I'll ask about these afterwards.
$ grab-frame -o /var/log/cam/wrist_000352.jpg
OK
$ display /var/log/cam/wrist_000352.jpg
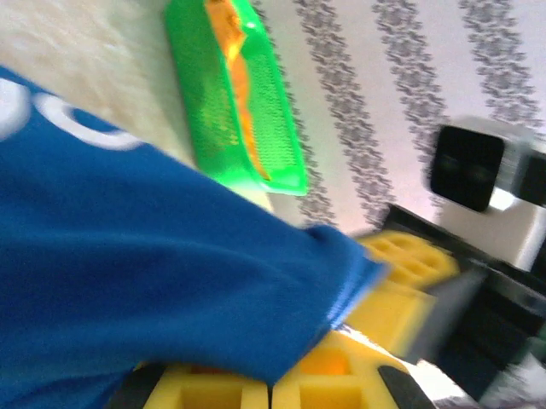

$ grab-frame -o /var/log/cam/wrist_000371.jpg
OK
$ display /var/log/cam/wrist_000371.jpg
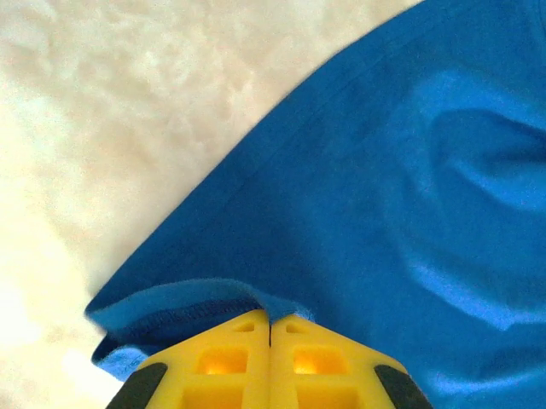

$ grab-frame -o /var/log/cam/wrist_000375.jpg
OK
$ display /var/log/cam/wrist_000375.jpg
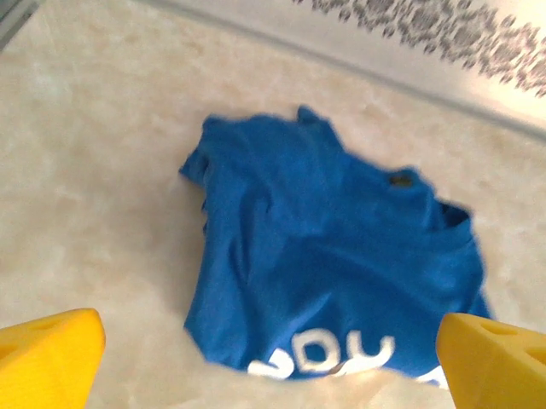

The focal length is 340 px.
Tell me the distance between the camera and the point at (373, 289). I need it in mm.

219 mm

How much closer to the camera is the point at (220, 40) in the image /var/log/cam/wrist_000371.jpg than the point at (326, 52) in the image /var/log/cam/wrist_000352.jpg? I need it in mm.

501 mm

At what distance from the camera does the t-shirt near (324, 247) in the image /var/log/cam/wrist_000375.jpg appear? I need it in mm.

227 mm

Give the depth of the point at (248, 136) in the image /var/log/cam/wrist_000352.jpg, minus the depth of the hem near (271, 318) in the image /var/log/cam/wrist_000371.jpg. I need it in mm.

504 mm

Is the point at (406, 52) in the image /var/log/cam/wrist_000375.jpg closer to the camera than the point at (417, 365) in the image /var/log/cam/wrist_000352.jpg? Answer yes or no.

no

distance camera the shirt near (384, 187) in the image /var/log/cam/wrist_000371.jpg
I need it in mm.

206 mm

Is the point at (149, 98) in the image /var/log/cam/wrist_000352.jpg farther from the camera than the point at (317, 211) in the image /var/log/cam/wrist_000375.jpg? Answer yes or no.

yes

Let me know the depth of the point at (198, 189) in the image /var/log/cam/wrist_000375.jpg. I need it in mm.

277 mm

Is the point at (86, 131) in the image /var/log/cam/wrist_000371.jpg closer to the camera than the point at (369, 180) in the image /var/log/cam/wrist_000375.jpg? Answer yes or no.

yes

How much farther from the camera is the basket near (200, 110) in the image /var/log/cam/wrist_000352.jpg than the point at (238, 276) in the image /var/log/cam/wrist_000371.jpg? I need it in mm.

296 mm

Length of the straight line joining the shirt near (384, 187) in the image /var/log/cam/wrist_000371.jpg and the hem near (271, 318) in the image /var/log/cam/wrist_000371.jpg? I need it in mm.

147 mm

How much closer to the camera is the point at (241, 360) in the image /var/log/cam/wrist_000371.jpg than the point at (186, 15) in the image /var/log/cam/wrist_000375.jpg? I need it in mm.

306 mm

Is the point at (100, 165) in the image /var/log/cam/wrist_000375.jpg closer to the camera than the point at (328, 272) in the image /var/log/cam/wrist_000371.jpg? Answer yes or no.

no

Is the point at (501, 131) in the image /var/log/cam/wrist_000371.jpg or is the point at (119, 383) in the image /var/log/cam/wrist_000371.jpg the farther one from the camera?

the point at (501, 131) in the image /var/log/cam/wrist_000371.jpg

